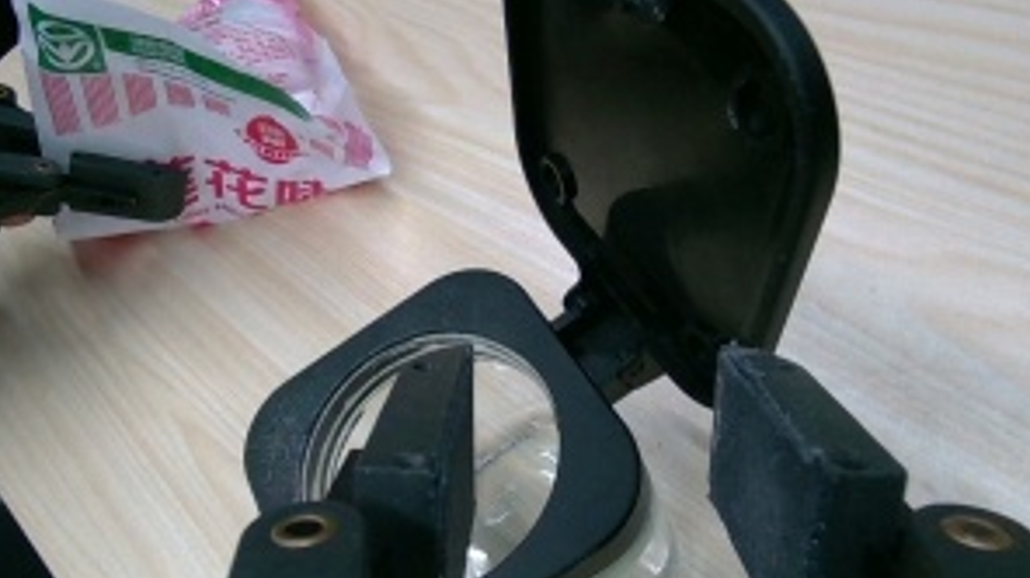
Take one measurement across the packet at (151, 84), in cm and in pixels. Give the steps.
Real size ≈ 11.9 cm
Opposite edges: (32, 107), (330, 51)
Size in the image = √((330 - 32)² + (107 - 51)²) = 303 px
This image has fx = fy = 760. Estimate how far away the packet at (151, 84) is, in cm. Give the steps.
Depth = focal length × real size / size in the image = 760 × 11.9 / 303 = 29.8 cm
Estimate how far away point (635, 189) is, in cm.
12.7
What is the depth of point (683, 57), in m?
0.096
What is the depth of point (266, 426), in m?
0.168
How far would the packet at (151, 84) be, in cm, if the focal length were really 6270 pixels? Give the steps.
Depth = focal length × real size / size in the image = 6270 × 11.9 / 303 = 246.2 cm
